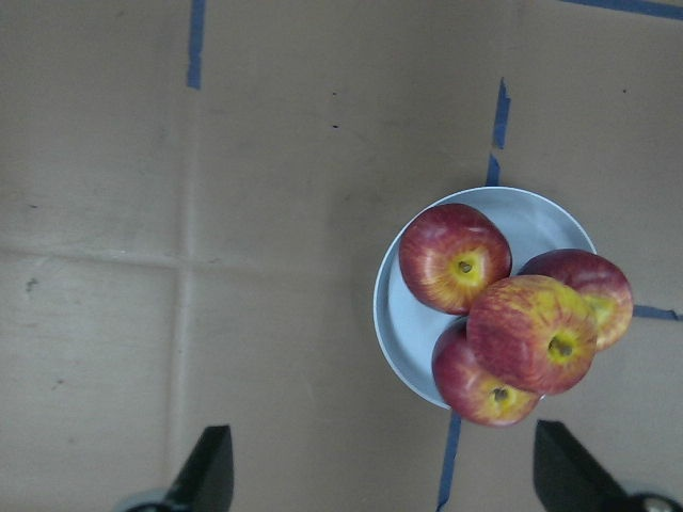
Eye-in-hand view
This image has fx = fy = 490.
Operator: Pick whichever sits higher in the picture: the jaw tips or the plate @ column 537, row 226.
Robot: the plate @ column 537, row 226
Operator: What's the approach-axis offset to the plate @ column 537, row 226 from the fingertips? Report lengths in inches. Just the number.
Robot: 9.3
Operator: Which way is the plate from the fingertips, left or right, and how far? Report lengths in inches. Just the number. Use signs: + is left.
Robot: -5.5
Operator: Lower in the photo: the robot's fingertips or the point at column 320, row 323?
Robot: the robot's fingertips
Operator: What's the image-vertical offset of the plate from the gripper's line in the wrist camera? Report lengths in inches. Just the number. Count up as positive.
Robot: +2.4
